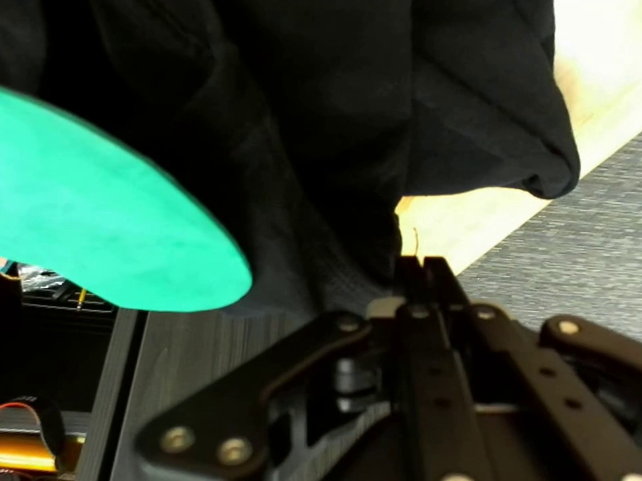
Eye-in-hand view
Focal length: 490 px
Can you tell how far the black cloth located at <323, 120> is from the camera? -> 208 millimetres
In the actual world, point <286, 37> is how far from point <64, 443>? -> 583 millimetres
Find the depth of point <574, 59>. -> 241 millimetres
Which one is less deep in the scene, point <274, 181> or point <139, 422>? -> point <274, 181>
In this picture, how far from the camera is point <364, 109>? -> 206 millimetres
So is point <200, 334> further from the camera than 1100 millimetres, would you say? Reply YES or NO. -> NO
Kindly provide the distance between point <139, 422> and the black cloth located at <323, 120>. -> 503 millimetres
